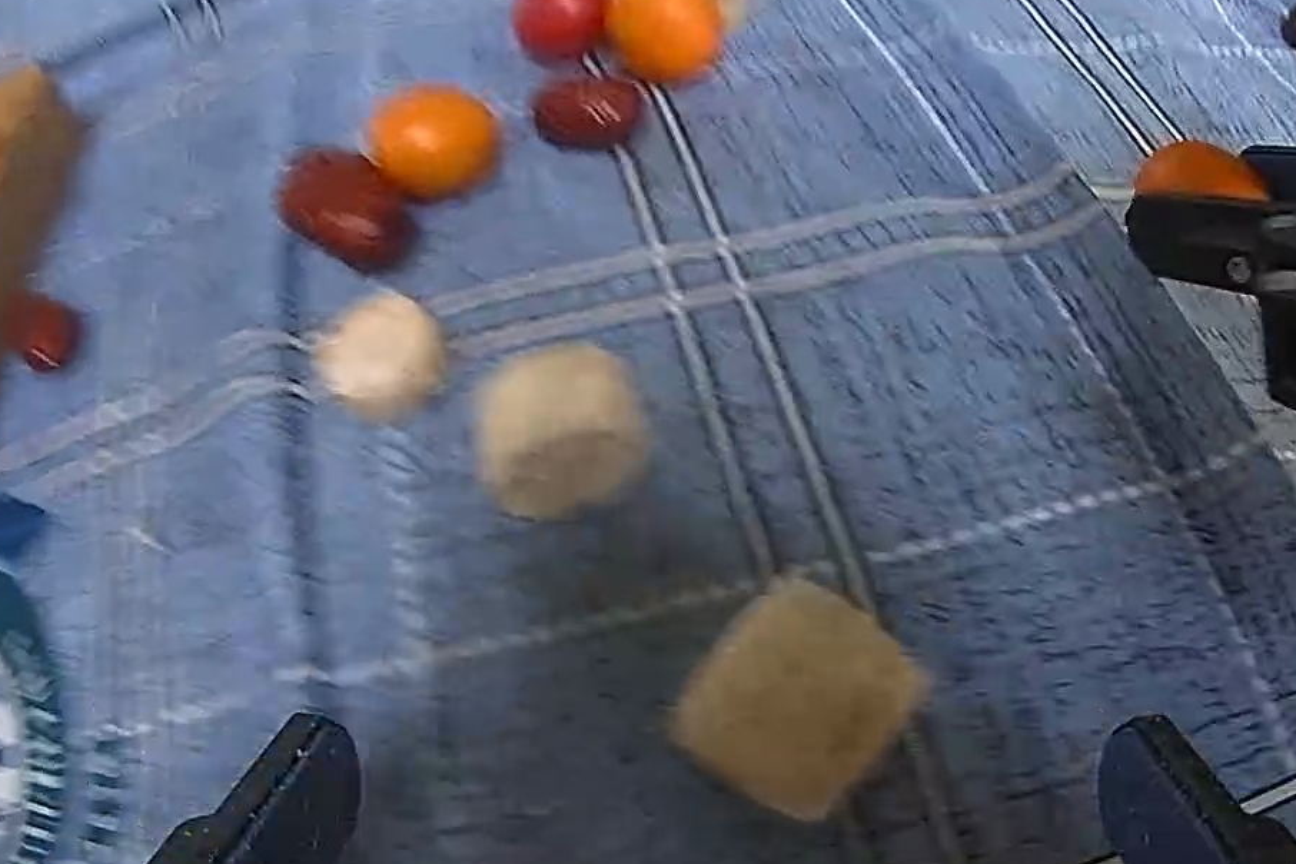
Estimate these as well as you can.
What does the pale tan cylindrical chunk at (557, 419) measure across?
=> approximately 3.2 centimeters
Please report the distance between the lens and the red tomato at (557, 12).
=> approximately 23.0 centimeters
